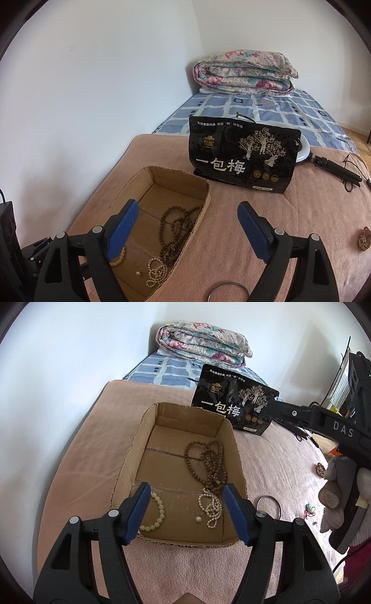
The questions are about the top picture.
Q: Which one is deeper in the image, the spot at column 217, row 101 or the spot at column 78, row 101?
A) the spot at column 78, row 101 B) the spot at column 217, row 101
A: B
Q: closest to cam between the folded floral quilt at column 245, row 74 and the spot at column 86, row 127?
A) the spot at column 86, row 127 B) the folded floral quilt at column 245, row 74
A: A
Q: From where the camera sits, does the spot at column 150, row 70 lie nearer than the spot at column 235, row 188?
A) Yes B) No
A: B
